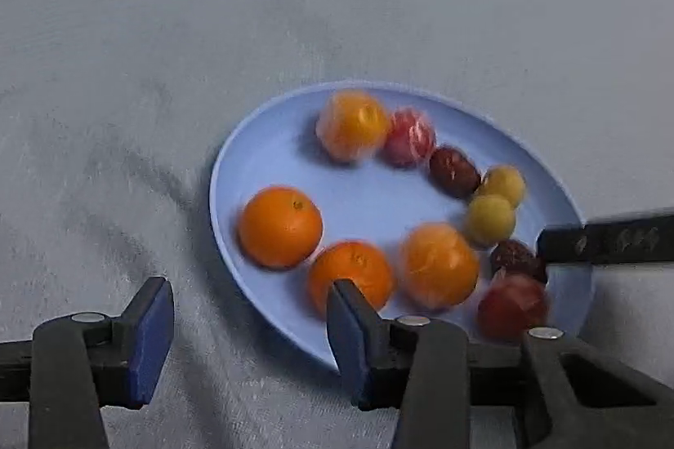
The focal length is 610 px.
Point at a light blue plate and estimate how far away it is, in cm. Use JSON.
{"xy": [373, 202], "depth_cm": 32.3}
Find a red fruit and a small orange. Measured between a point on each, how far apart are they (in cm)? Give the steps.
Red fruit: at (409, 142), depth: about 33.7 cm
Small orange: at (278, 231), depth: about 26.8 cm
Offset in the image plane: about 8.7 cm
Depth offset = 33.7 - 26.8 = 6.9 cm
Total distance = sqrt(offset in the image plane^2 + depth offset^2) = sqrt(8.7^2 + 6.9^2) = 11.1 cm
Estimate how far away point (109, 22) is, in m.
0.424
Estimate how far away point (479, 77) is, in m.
0.430
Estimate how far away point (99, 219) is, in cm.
29.0
